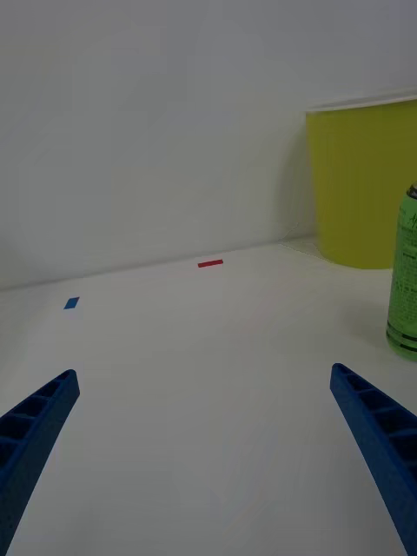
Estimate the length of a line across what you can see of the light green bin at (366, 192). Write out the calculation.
Real size: about 22.4 cm
Opposite edges: (361, 108), (361, 268)
Size in pixels = 268 - 108 = 160 px
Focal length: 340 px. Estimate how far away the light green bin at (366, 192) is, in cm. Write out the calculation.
Depth = focal length * real size / size in pixels = 340 * 22.4 / 160 = 47.6 cm
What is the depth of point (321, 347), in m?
0.38
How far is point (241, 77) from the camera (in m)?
0.52
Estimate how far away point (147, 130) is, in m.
0.55
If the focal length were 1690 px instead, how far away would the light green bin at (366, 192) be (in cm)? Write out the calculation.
Depth = focal length * real size / size in pixels = 1690 * 22.4 / 160 = 236.6 cm
